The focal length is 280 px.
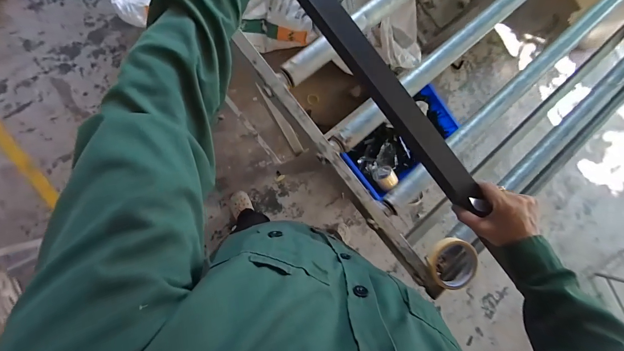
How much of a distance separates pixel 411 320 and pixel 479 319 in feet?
5.761

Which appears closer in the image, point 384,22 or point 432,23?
point 384,22

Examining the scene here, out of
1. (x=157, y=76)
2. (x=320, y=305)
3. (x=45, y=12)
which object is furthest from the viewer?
(x=45, y=12)

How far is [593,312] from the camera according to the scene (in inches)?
13.37

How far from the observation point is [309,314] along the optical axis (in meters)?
0.216

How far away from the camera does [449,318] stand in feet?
5.618

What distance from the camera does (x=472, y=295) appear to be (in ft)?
5.319

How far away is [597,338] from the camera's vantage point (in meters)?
0.329

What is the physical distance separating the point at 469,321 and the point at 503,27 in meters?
1.717

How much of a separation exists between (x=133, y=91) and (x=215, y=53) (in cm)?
9.8

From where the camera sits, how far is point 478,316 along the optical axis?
1626mm

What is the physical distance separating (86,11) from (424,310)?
172.6 centimetres

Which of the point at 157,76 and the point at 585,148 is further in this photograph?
the point at 585,148

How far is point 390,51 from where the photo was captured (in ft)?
3.708

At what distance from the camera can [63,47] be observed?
127.0cm

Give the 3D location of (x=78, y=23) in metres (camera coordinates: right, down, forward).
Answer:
(-1.041, -0.676, 1.262)

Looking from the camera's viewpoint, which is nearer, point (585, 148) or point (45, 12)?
point (45, 12)

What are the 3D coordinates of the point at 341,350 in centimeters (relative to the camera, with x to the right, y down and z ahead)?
(2.1, 12.6, 20.4)

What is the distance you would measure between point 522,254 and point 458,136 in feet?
0.795

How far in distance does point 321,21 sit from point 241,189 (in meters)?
1.097

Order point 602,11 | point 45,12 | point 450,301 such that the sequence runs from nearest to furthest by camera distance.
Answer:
1. point 602,11
2. point 45,12
3. point 450,301

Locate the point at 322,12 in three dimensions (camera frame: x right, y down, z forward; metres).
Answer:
(0.015, -0.233, 0.406)

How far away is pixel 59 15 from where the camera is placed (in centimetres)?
124.5
